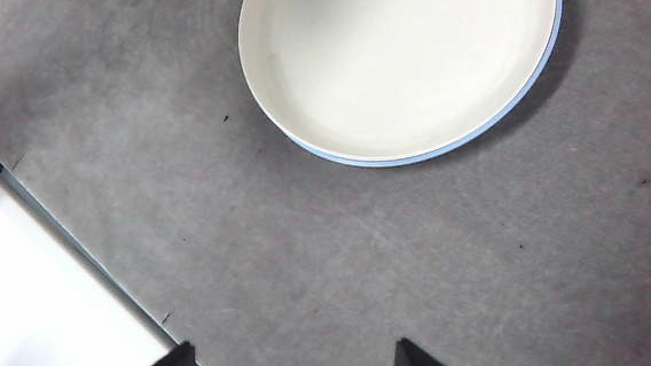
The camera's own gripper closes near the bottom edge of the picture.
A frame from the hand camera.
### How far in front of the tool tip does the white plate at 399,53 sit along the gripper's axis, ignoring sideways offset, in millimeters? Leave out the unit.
271

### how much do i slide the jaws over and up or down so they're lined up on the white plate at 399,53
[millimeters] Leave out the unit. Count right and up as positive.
[72, 59]

